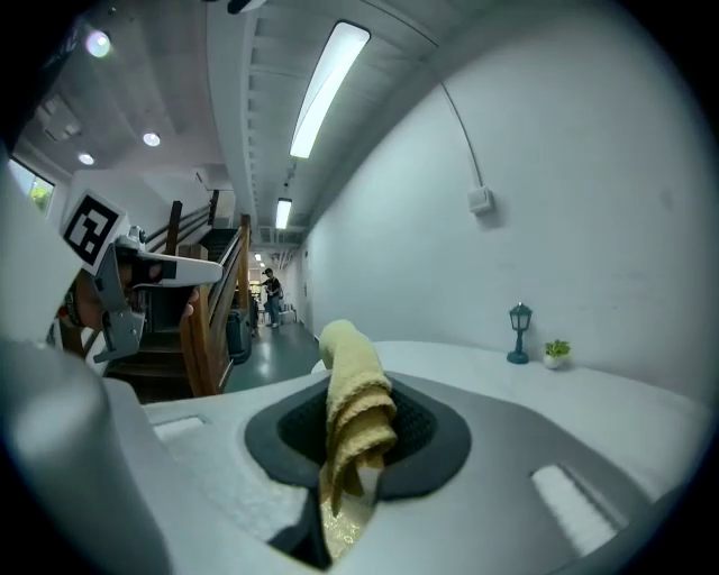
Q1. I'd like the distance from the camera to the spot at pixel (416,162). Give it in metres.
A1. 0.829 metres.

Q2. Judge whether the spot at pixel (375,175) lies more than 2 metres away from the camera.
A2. No.

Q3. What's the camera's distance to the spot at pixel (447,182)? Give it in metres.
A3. 0.671 metres.

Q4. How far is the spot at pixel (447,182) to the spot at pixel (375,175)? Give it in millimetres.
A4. 716 millimetres.

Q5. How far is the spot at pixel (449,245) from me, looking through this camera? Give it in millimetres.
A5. 694 millimetres.

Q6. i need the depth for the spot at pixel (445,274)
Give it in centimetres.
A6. 71.9 centimetres.

